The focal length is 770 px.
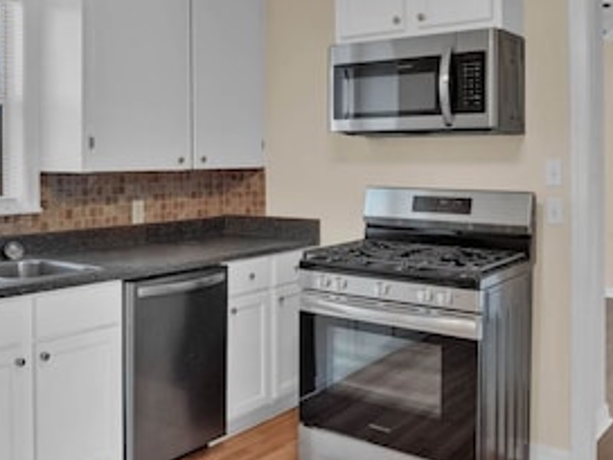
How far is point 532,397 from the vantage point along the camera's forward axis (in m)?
3.73

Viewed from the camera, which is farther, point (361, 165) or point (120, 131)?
point (361, 165)

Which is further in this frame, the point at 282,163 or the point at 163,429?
the point at 282,163

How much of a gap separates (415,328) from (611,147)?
5.25m

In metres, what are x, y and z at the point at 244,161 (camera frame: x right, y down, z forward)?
(-0.35, -0.38, 4.24)

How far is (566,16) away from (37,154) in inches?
95.2

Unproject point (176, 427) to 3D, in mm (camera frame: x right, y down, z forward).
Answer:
(-559, 825, 3318)

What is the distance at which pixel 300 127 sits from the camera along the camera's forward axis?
430 centimetres

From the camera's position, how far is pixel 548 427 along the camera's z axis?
3.70 meters

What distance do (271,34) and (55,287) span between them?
222 cm

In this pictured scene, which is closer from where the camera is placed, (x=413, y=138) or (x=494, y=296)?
(x=494, y=296)

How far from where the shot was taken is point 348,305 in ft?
10.8

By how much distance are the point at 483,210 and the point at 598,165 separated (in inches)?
20.5

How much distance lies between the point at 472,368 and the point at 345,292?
55 cm

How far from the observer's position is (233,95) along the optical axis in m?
4.09

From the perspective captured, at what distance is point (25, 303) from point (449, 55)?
80.9 inches

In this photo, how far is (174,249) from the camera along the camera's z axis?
373 centimetres

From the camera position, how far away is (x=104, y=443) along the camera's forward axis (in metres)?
3.01

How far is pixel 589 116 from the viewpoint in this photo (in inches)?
139

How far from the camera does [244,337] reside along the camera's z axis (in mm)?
3691

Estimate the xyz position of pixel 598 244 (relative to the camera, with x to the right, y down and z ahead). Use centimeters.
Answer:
(126, 4, 372)
